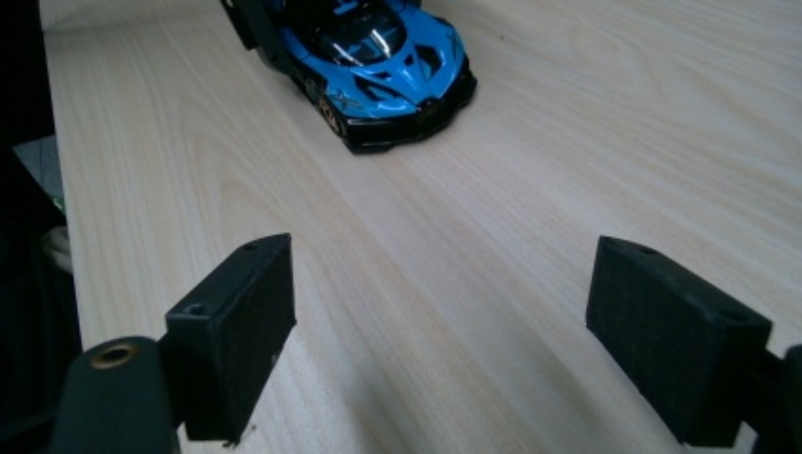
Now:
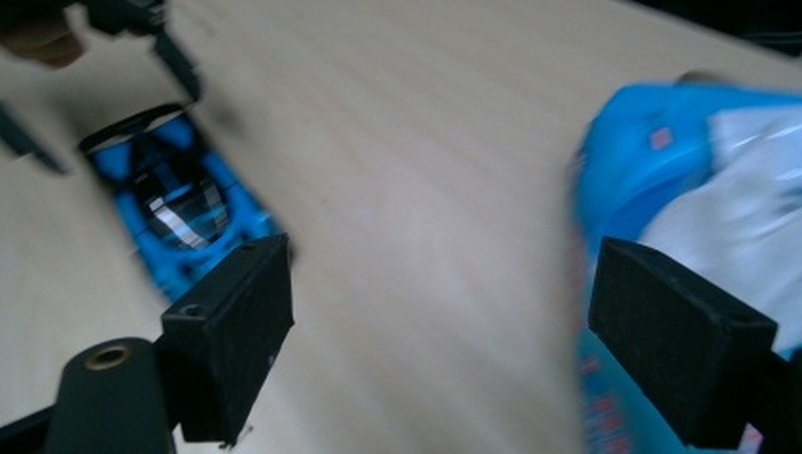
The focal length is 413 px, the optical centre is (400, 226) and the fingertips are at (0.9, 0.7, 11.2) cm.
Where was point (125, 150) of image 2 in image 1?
out of view
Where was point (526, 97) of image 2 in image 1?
out of view
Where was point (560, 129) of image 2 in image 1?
out of view
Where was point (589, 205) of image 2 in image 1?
out of view
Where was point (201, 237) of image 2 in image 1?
[373, 54]
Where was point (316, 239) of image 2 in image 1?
[495, 76]
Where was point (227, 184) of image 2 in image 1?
[399, 8]
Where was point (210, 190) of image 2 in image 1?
[378, 13]
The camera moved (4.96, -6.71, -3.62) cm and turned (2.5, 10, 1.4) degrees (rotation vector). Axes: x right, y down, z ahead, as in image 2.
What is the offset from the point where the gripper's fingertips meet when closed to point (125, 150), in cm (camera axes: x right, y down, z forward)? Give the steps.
Match in image 1: out of view, so can't triangulate
Depth by eye: about 24.0 cm
Right of the camera = (x - centre x) * depth / focal length = (125 - 400) * 24.0 / 413 = -16.0 cm
Down from the camera = (y - centre y) * depth / focal length = (150 - 226) * 24.0 / 413 = -4.4 cm
From the fingertips = (right, down, depth) - fingertips = (-16.0, -4.4, 24.0) - (0.9, 0.7, 11.2) = (-16.9, -5.1, 12.8) cm
Between the fingers? no
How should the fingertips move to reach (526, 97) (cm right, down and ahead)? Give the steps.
Match in image 1: out of view, so can't triangulate
Depth by eye: about 30.3 cm
Right of the camera = (x - centre x) * depth / focal length = (526 - 400) * 30.3 / 413 = 9.2 cm
Down from the camera = (y - centre y) * depth / focal length = (97 - 226) * 30.3 / 413 = -9.5 cm
From the fingertips = (right, down, depth) - fingertips = (9.2, -9.5, 30.3) - (0.9, 0.7, 11.2) = (8.3, -10.2, 19.1) cm
Between the fingers? no
